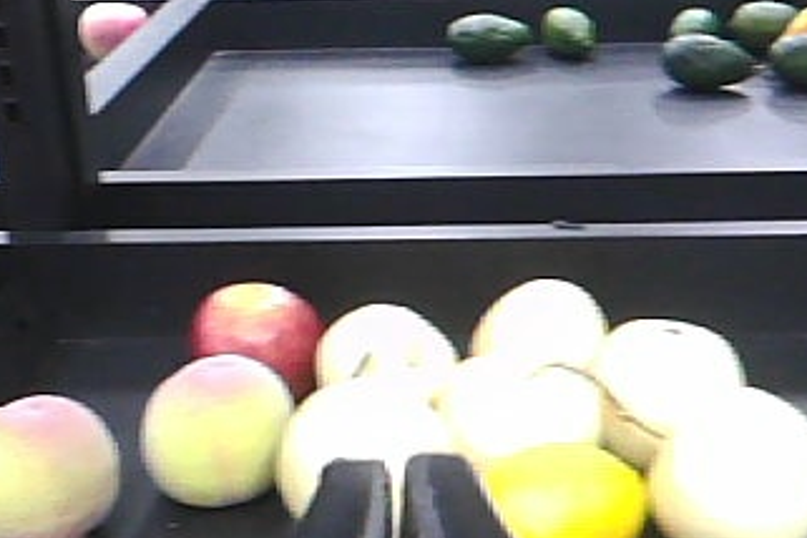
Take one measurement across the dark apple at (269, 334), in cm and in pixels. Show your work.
Actual size ≈ 6.8 cm
Endpoints: (200, 305), (311, 352)
Apparent size = √((311 - 200)² + (352 - 305)²) = 121 px
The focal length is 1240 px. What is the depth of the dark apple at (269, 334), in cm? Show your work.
Distance = focal length × actual size / apparent size = 1240 × 6.8 / 121 = 69.7 cm
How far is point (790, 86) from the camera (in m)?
1.32
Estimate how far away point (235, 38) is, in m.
1.55
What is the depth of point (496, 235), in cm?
78.1
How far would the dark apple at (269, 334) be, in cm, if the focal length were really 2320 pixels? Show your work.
Distance = focal length × actual size / apparent size = 2320 × 6.8 / 121 = 130.4 cm
